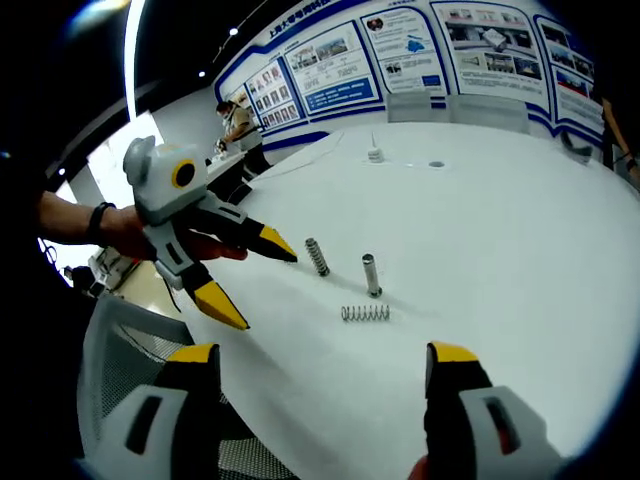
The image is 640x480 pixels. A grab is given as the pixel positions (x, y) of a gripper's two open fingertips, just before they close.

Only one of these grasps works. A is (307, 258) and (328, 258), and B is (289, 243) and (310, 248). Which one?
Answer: A

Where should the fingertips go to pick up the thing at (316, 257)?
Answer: [[311, 268], [324, 250]]

